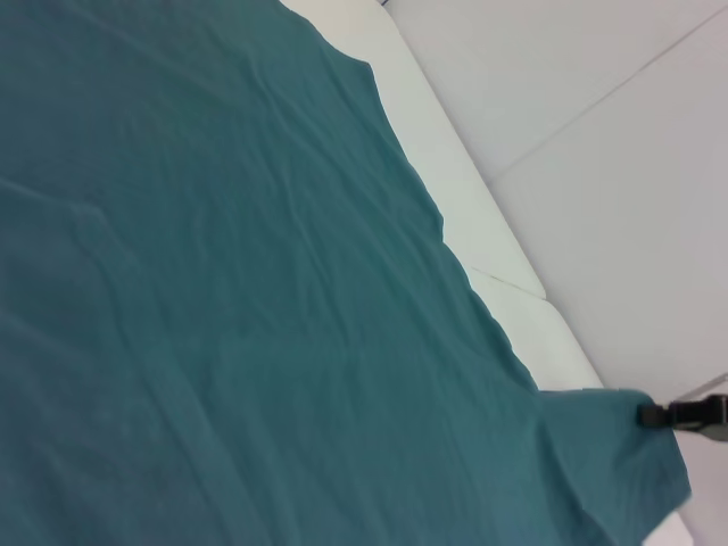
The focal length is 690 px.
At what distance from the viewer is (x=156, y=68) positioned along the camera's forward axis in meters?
0.439

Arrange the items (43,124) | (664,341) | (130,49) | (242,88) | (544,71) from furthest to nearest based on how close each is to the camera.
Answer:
(544,71)
(664,341)
(242,88)
(130,49)
(43,124)

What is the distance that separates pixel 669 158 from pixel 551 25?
260 mm

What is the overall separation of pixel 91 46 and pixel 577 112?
68.4 cm

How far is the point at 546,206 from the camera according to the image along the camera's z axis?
0.925 meters

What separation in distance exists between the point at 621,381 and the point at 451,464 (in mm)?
476

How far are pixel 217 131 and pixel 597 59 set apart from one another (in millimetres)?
633

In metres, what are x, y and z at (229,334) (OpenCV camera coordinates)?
(-0.062, 0.028, 0.339)

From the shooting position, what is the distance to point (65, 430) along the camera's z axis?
23.8 centimetres

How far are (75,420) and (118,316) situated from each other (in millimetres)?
56

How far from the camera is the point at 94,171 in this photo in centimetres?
33.4

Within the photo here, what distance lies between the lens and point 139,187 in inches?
13.91

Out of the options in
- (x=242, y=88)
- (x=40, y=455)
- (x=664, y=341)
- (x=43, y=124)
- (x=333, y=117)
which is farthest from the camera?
(x=664, y=341)

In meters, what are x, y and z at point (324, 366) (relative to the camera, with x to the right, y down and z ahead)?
(-0.018, 0.050, 0.388)

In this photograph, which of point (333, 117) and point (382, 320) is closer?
point (382, 320)

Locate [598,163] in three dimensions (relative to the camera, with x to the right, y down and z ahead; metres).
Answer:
(0.308, -0.146, 0.886)

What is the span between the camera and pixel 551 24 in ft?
3.132

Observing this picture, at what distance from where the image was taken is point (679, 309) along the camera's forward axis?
80.6 cm

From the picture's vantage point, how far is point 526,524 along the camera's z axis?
0.463 metres

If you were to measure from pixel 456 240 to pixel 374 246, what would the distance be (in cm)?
20.8

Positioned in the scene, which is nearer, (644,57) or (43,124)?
(43,124)

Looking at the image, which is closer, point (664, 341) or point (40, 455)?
point (40, 455)

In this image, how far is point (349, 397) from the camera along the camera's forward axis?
1.280 ft
